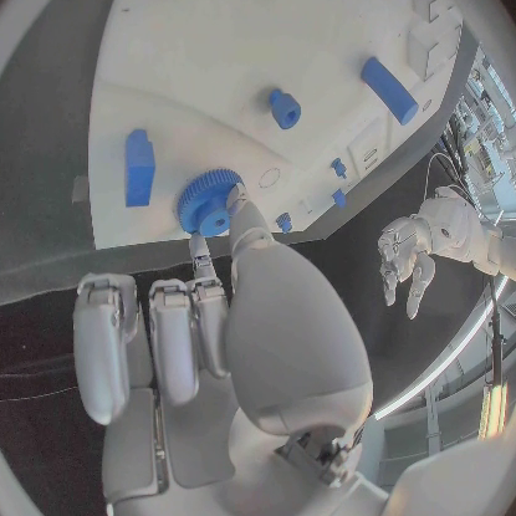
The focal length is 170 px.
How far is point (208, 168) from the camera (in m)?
0.109
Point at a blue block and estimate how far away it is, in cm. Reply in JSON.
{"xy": [139, 165], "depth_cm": 5.6}
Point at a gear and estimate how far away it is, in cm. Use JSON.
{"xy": [207, 200], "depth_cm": 11.6}
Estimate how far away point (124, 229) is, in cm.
11.2
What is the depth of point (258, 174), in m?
0.140
